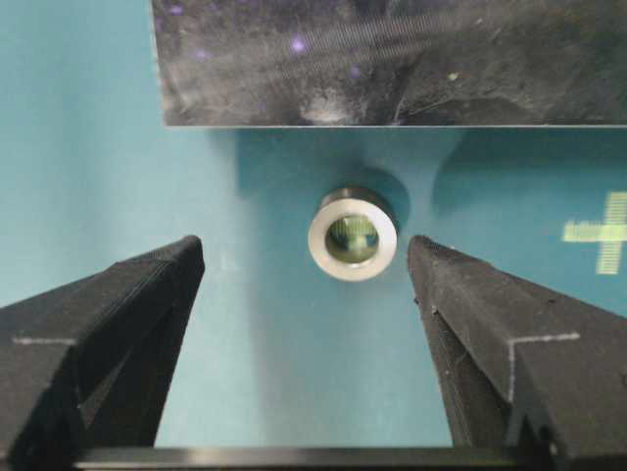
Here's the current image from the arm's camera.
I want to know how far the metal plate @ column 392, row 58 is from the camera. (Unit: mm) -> 142 mm
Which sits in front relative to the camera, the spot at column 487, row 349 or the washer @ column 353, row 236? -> the spot at column 487, row 349
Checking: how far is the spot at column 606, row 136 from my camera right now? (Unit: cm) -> 16.9 cm
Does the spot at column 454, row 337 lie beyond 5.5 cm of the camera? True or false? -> true
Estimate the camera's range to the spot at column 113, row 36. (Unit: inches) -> 6.8 in
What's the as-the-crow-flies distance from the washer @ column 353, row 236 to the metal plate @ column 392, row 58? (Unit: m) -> 0.061 m
